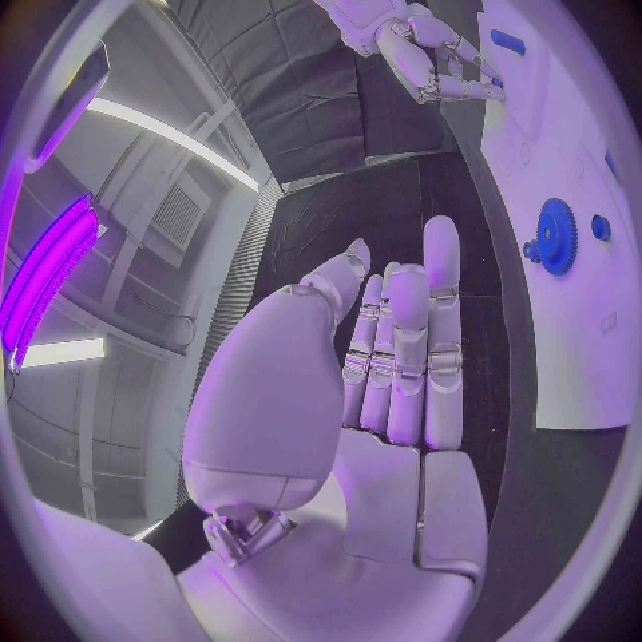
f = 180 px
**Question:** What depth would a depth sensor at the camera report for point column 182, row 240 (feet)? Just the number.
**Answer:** 4.6

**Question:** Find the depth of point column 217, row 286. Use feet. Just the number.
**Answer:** 5.3

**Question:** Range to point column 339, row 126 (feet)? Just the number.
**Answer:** 2.8

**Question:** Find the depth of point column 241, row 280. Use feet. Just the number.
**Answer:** 4.5

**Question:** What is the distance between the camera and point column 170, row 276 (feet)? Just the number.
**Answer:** 4.5

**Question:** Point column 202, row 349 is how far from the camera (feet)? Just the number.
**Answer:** 4.7

